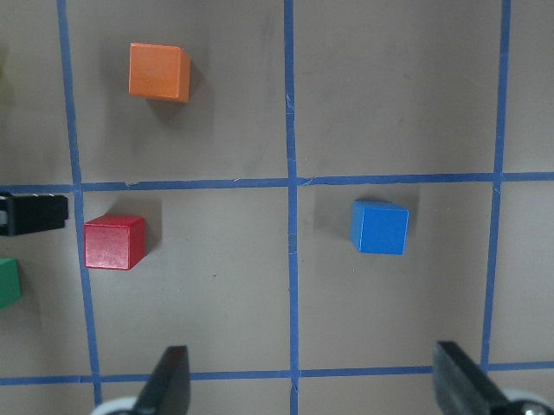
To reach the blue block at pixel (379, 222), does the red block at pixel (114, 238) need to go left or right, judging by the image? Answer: right
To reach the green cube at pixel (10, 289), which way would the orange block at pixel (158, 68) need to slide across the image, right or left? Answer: left
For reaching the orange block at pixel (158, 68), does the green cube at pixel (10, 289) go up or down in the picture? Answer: up
